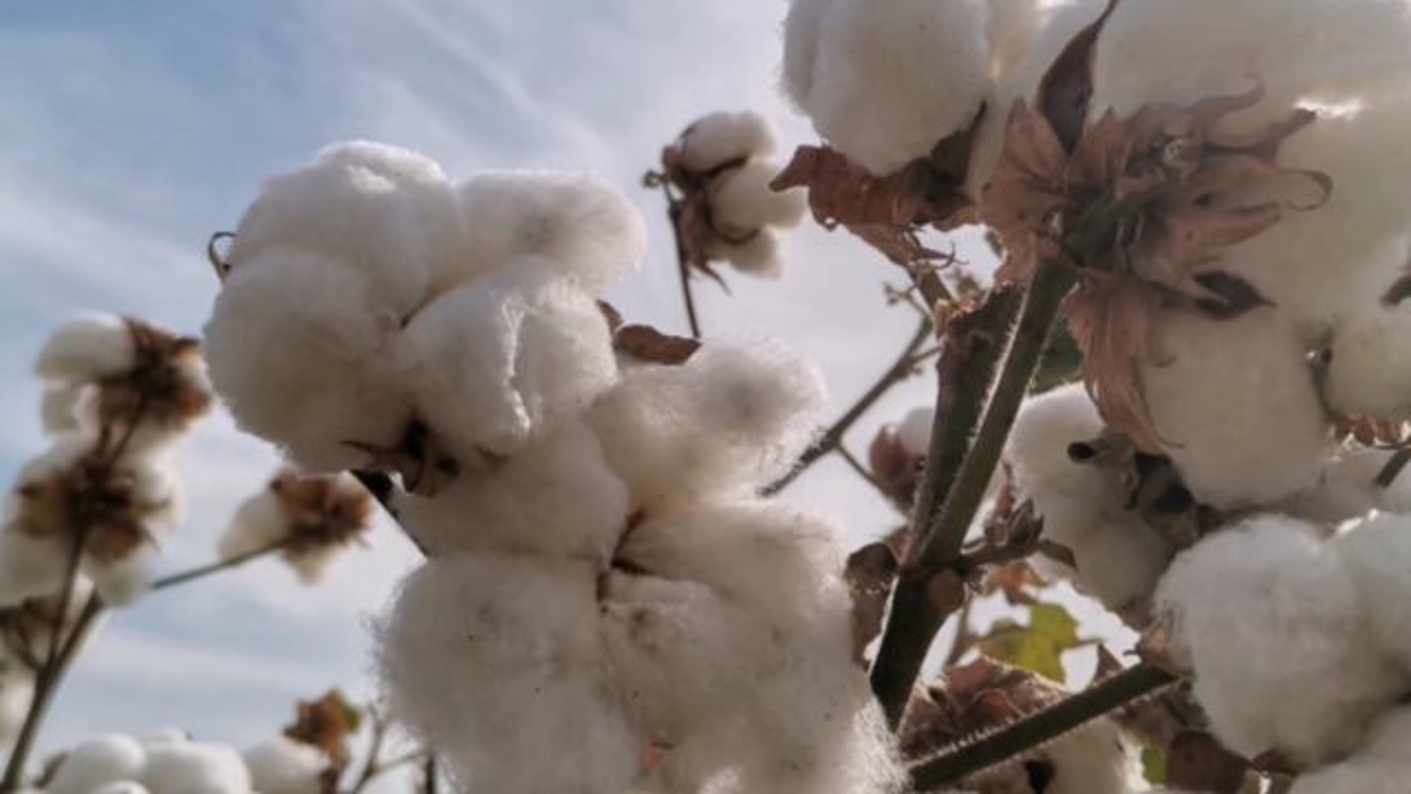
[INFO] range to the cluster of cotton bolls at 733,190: 104.1 centimeters
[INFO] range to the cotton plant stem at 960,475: 60.7 centimeters
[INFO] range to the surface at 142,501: 121.4 centimeters
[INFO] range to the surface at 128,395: 122.5 centimeters
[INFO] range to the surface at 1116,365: 59.5 centimeters
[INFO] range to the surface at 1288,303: 58.9 centimeters
